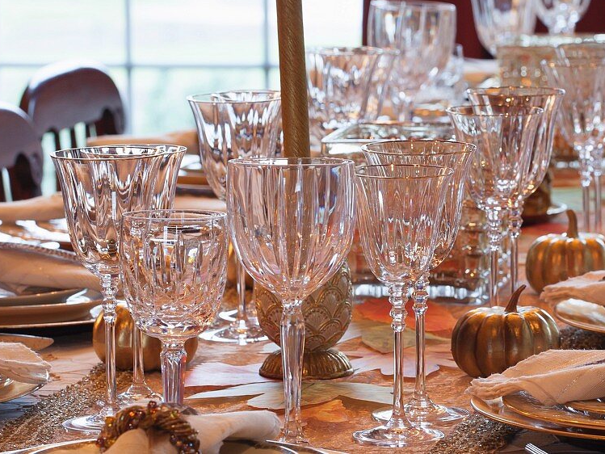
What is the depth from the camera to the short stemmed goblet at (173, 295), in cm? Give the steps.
Edge pixels: (173, 209), (173, 405)
True span across the line of sight ≈ 14.8 cm
Span in pixels = 405 − 209 = 196 px
Focal length ≈ 2430 px
Depth = focal length × true span ÷ span in pixels = 2430 × 14.8 ÷ 196 = 183.5 cm
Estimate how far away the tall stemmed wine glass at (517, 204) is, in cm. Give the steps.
Edge pixels: (469, 88), (513, 290)
True span across the line of sight ≈ 18.4 cm
Span in pixels = √((513 − 469)² + (290 − 88)²) = 207 px
Depth = focal length × true span ÷ span in pixels = 2430 × 18.4 ÷ 207 = 216.0 cm
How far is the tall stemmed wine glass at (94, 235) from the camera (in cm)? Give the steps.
Edge pixels: (87, 147), (98, 431)
True span across the line of sight ≈ 22.8 cm
Span in pixels = √((98 − 87)² + (431 − 147)²) = 284 px
Depth = focal length × true span ÷ span in pixels = 2430 × 22.8 ÷ 284 = 195.1 cm
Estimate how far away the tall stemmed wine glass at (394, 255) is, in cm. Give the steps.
Edge pixels: (402, 164), (399, 448)
True span across the line of sight ≈ 22.2 cm
Span in pixels = √((402 − 399)² + (448 − 164)²) = 284 px
Depth = focal length × true span ÷ span in pixels = 2430 × 22.2 ÷ 284 = 190.0 cm
